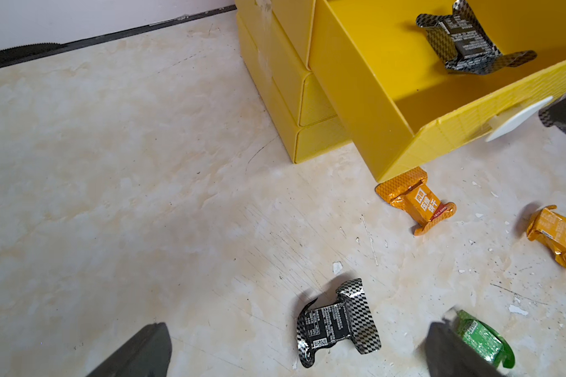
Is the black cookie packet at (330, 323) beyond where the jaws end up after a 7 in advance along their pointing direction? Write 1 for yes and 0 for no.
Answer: 0
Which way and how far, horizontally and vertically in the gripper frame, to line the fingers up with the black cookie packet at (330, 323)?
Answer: 1.5 in right, 6.0 in down
